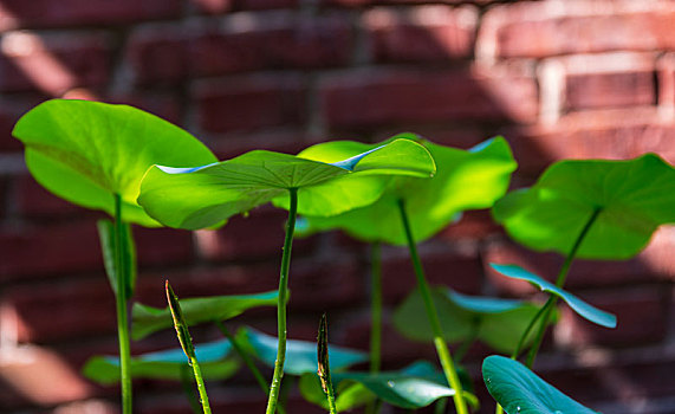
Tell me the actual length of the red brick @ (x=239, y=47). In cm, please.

20.7 cm end to end.

